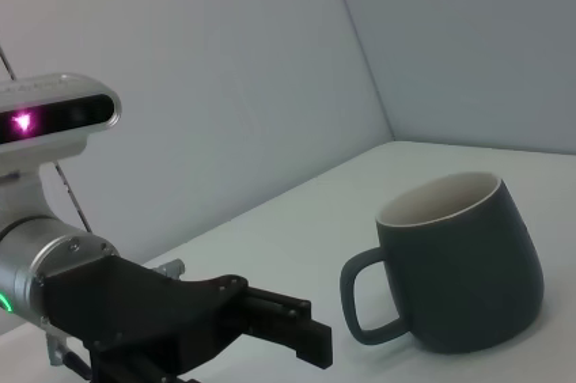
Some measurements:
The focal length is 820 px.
**Question:** Let's figure out how wide the cup at (458, 254) is. I need it in cm.
**Answer:** Approx. 12.1 cm

**Question:** What distance separates the cup at (458, 254) from the camera, in cm?
**Answer:** Approx. 46.7 cm

